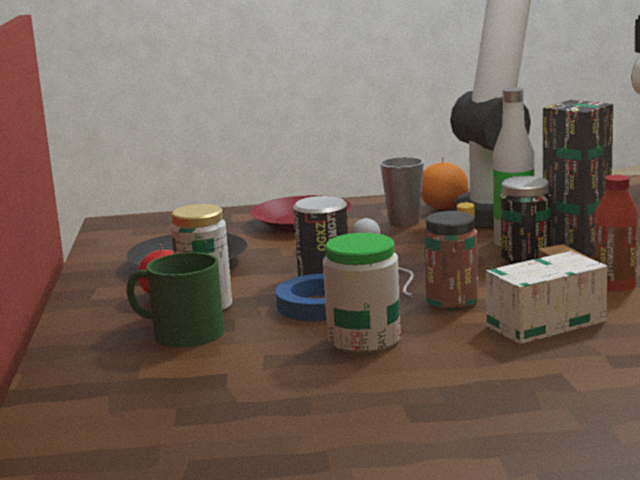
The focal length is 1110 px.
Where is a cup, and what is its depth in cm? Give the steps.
Location: (402, 189)
Opposite edges: (402, 157), (402, 226)
Size in the image = 226 - 157 = 69 px
True size: about 11.6 cm
Depth = focal length * true size / size in the image = 1110 * 11.6 / 69 = 186.6 cm
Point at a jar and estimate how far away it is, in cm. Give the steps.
Location: (361, 293)
Opposite edges: (359, 233), (364, 352)
Size in the image = sqrt((364 - 359)^2 + (352 - 233)^2) = 119 px
True size: about 14.1 cm
Depth = focal length * true size / size in the image = 1110 * 14.1 / 119 = 131.5 cm
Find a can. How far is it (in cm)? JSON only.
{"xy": [317, 230], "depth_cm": 151.4}
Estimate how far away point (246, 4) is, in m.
3.767
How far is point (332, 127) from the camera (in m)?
3.995
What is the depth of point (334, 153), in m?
4.024
